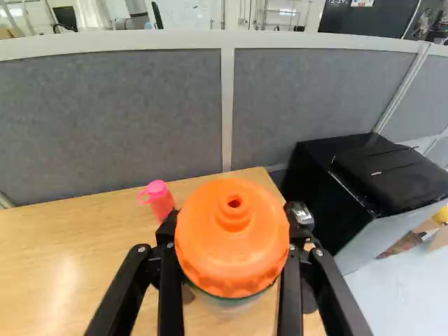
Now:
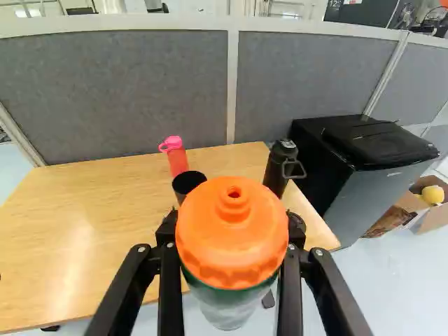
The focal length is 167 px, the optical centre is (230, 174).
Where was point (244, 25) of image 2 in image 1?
[240, 41]
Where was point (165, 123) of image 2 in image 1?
[150, 154]
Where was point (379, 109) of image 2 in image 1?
[391, 125]
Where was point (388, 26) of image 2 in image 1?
[404, 37]
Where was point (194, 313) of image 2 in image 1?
out of view
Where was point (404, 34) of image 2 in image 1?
[425, 46]
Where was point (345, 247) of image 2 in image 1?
[353, 271]
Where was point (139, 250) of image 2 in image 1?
on the gripper
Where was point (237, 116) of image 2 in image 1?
[234, 141]
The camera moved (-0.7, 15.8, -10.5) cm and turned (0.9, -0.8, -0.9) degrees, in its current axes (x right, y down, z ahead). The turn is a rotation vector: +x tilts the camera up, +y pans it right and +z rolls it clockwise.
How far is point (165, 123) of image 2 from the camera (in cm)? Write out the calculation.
In image 1: (150, 154)
Lens distortion: small
With the camera's turn undone = (150, 154) rotated by (-0.9, 0.8, 0.9) degrees = (153, 156)
Parallax in y = 156 - 123 = 33 px
Pixels from centre = 156 - 174 = -18 px
Depth = (focal length * move down - pixels from centre * move ahead) / parallax = (167 * 15.8 - (-18) * (-10.5)) / 33 = (2638.6 - 189) / 33 = 2449.6 / 33 = 74.2 cm
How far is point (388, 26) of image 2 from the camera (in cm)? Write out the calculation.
In image 1: (404, 37)
Lens distortion: too large to triangulate
Depth ≈ 84.9 cm
